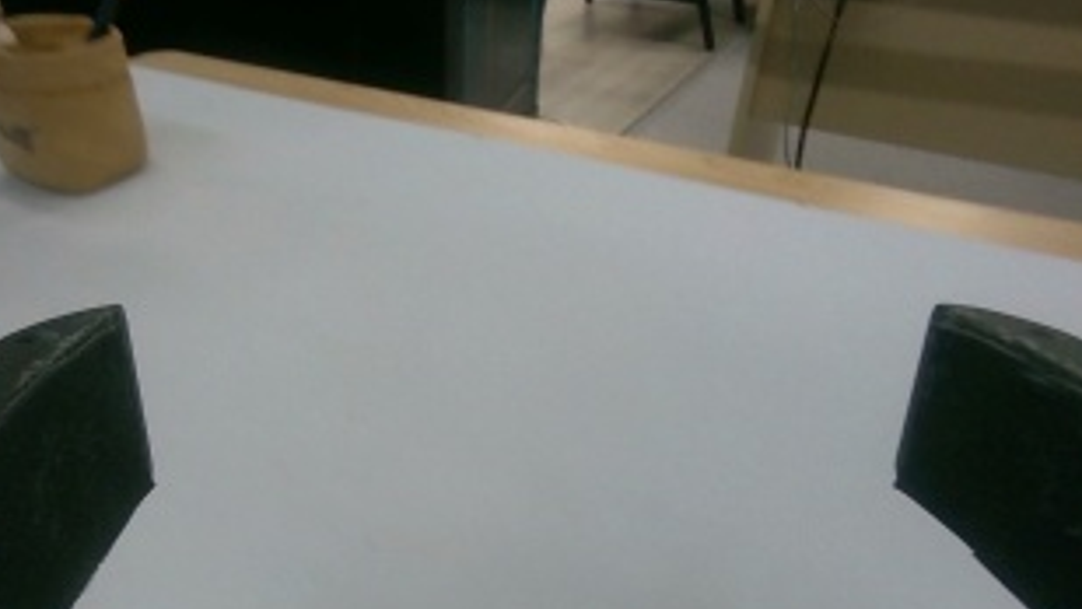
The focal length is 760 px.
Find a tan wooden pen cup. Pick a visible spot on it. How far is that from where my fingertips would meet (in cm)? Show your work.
Where the fingertips would meet: at (528, 394), depth ≈ 11.2 cm
Tan wooden pen cup: at (64, 124), depth ≈ 39.6 cm
Ahead = object depth − fingertip depth = 39.6 − 11.2 = 28.4 cm
Right of the fingertips ≈ -22.0 cm
Down from the fingertips ≈ -12.5 cm
Distance = √(ahead² + right² + down²) = √(28.4² + (-22.0)² + (-12.5)²) = 38.0 cm
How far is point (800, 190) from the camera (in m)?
0.475
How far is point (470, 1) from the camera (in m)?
1.674
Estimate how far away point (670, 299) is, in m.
0.340
